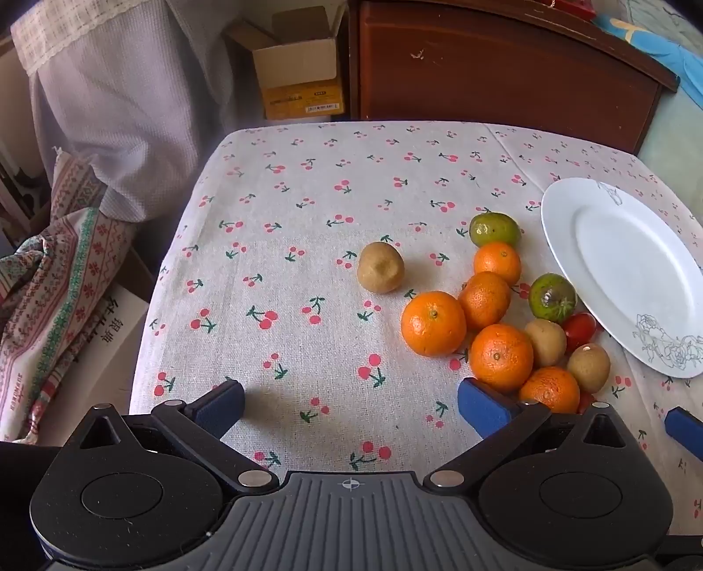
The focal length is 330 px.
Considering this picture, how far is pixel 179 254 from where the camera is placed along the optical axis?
203 millimetres

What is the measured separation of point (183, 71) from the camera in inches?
12.22

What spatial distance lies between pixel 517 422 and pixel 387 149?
0.868 ft

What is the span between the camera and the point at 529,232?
21.5cm

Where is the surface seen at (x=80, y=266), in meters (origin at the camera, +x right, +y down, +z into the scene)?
(-0.309, -0.042, 0.277)

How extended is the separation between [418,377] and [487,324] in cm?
4.4

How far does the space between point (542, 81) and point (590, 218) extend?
0.204m

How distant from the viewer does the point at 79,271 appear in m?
0.274

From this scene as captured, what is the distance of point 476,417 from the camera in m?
0.121

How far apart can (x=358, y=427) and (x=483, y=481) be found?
0.303 ft

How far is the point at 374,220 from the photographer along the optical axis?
0.221 meters

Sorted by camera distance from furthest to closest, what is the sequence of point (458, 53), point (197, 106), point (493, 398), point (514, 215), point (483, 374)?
point (197, 106) > point (458, 53) > point (514, 215) > point (483, 374) > point (493, 398)

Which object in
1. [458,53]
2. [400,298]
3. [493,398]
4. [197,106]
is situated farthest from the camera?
[197,106]

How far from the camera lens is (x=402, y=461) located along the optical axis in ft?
0.441

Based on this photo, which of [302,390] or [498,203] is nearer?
[302,390]

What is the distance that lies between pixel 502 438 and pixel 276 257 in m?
0.169

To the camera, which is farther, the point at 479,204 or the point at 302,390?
the point at 479,204

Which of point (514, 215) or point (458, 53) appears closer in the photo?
point (514, 215)

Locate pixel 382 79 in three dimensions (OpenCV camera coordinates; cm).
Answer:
(3.3, -25.3, 30.7)

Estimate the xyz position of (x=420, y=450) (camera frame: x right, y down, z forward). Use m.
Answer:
(0.031, 0.067, 0.137)

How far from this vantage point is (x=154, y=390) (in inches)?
5.86

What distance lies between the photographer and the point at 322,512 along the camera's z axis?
51 mm

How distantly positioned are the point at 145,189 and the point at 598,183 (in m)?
0.517
